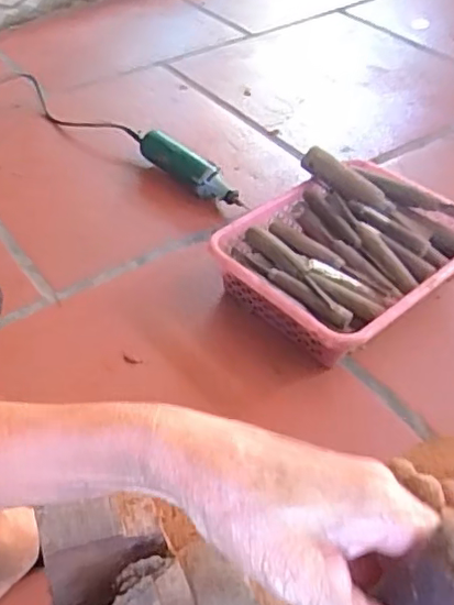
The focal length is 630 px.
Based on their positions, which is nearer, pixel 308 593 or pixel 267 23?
pixel 308 593

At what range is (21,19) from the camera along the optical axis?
4.674 feet

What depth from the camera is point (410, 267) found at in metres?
0.83

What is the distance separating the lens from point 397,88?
132.4 cm

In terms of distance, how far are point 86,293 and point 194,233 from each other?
19.5cm

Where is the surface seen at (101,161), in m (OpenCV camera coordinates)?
(-0.218, -0.245, 1.056)

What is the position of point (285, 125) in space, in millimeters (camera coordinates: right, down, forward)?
(103, -333, 1201)

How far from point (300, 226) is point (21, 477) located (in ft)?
2.17

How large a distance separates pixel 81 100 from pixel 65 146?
0.15 metres

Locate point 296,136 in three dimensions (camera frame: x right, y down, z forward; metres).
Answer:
(0.118, -0.298, 1.150)

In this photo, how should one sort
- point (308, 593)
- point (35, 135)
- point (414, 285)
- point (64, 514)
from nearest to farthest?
1. point (308, 593)
2. point (64, 514)
3. point (414, 285)
4. point (35, 135)

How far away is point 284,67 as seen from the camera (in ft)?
4.41

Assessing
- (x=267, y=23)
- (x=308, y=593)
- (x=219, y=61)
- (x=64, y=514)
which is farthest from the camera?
(x=267, y=23)

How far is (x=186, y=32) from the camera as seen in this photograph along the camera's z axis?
57.00 inches

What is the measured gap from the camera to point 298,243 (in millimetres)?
864

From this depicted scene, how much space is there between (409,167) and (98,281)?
0.58 metres

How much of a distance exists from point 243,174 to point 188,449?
34.25 inches

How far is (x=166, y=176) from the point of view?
1026 mm

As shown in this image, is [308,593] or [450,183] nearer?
[308,593]

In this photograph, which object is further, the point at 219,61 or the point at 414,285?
the point at 219,61

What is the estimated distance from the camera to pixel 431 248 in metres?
0.86

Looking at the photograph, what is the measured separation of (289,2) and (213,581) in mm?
1551

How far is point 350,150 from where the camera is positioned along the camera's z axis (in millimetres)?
1148
